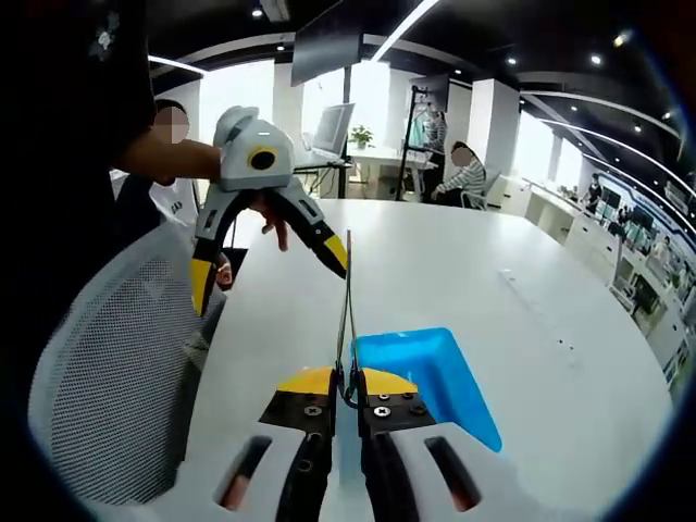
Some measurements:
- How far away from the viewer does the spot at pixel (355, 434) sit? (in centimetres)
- 19.1 cm
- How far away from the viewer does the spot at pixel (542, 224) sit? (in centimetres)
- 235.7 cm
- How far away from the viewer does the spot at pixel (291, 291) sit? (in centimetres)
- 37.3 cm
